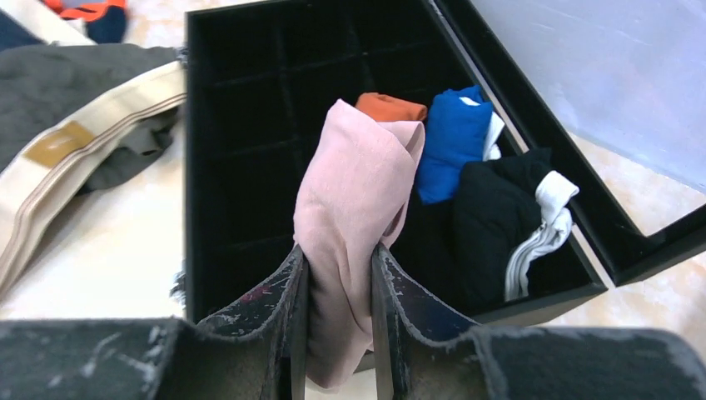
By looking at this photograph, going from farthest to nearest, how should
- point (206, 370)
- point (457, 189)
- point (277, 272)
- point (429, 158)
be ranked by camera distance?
point (429, 158) > point (457, 189) > point (277, 272) > point (206, 370)

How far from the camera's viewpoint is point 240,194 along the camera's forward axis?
0.302 metres

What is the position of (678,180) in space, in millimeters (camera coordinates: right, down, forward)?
(307, -21, 335)

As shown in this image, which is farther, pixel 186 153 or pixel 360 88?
pixel 360 88

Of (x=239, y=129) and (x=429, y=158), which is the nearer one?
(x=429, y=158)

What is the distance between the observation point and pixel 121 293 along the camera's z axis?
0.285m

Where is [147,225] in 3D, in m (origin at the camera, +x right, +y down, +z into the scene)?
(-0.182, 0.020, 0.316)

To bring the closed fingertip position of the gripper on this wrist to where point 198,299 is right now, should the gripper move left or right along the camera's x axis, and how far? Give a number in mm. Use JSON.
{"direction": "left", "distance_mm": 86}

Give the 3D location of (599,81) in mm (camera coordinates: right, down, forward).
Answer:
(234, -115, 337)

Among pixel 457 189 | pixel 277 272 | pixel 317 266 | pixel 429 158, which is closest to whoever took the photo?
pixel 277 272

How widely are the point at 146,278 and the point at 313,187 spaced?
0.226m

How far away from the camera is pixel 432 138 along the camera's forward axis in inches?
10.66

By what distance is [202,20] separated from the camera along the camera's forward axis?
0.356 metres

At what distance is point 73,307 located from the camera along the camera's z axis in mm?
279

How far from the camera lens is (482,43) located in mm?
304

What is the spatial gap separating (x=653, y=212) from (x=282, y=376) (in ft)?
1.231

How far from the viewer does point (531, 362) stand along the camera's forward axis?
0.103ft

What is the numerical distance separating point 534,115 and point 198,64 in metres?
0.288

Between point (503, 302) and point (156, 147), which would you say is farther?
point (156, 147)

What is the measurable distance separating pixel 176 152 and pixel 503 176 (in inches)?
11.94

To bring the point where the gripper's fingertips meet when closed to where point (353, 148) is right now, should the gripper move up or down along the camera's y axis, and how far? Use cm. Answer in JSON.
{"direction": "up", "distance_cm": 4.0}

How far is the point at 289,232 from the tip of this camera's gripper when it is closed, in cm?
14.5

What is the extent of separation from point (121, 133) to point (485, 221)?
1.120 ft

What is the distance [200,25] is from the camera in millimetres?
356

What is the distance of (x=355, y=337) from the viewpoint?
14.2 cm

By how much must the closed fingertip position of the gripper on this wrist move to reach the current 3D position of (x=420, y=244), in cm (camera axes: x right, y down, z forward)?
(5.1, 0.9, 10.7)

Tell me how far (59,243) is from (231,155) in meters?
0.175
